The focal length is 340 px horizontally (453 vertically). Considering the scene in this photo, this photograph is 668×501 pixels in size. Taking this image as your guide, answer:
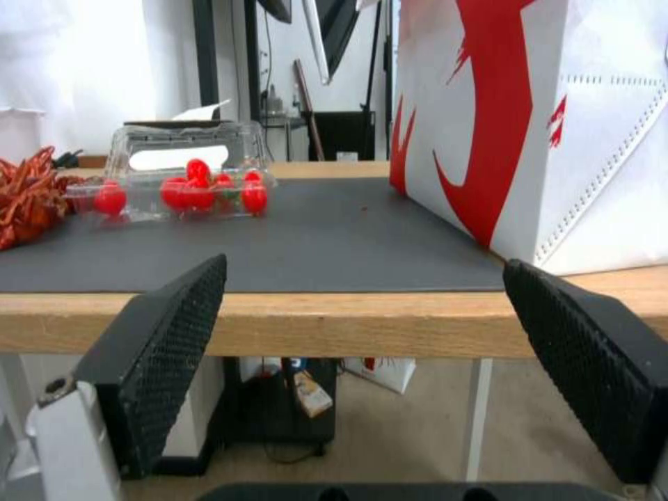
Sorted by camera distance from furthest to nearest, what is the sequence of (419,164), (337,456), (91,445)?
1. (337,456)
2. (419,164)
3. (91,445)

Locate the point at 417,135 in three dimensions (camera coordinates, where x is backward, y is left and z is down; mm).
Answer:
(-360, -89, -92)

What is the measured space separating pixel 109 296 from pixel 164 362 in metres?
0.18

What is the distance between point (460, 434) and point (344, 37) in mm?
1209

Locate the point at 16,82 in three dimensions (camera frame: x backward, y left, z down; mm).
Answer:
(-801, 752, -299)

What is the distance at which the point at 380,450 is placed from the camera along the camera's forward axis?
1.16 m

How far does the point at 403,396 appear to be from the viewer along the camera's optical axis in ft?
4.55

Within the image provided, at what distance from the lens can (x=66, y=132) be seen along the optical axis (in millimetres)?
817

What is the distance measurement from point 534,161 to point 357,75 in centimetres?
258.4

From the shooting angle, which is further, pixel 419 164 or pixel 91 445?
pixel 419 164

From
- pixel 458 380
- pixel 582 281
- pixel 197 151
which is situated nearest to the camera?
pixel 582 281

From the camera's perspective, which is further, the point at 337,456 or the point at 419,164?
the point at 337,456

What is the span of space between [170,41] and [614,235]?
0.95 metres

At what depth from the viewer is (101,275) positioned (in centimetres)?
25.3

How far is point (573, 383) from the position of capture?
0.09 meters

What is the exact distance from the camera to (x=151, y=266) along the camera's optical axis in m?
0.26

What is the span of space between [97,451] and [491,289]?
0.22 m

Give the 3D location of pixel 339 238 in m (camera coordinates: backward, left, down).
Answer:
(-0.316, -0.006, -0.008)

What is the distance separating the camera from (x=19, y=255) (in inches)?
11.23

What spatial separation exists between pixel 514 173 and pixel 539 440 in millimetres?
1278

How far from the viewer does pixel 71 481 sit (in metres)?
0.06

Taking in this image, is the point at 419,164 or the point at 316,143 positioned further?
the point at 316,143

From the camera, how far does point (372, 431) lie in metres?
1.24
